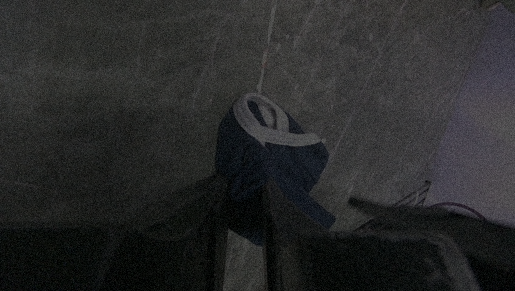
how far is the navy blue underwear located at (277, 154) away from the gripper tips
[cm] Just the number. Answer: 2.5
